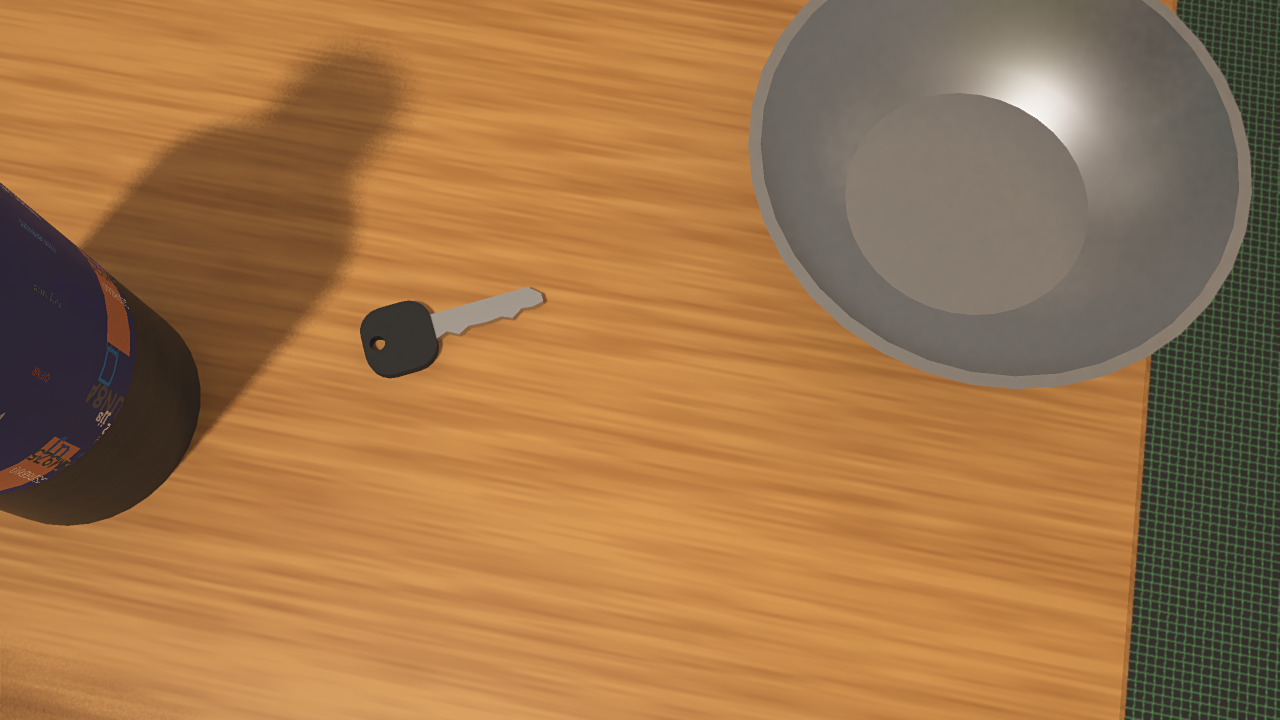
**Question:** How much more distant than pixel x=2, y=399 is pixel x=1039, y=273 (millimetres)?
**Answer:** Roughly 85 millimeters.

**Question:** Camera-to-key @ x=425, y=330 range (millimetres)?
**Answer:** Roughly 302 millimeters.

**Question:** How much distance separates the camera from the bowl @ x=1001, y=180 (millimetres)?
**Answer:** Roughly 313 millimeters.

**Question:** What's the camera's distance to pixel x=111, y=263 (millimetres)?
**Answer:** Roughly 312 millimeters.

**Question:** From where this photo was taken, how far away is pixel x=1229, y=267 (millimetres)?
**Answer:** Roughly 273 millimeters.

